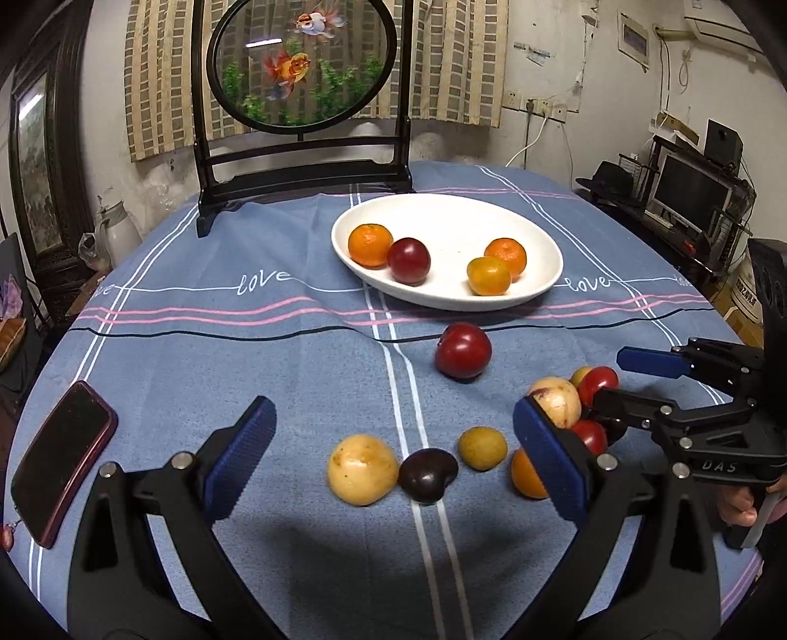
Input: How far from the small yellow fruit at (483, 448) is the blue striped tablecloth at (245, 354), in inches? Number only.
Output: 7
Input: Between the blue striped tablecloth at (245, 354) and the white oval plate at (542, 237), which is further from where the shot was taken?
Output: white oval plate
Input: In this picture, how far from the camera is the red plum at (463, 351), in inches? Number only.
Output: 8
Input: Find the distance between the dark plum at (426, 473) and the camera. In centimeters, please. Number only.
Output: 13
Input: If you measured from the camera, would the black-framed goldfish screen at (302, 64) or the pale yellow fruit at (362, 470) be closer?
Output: pale yellow fruit
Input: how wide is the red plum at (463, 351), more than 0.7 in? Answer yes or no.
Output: Yes
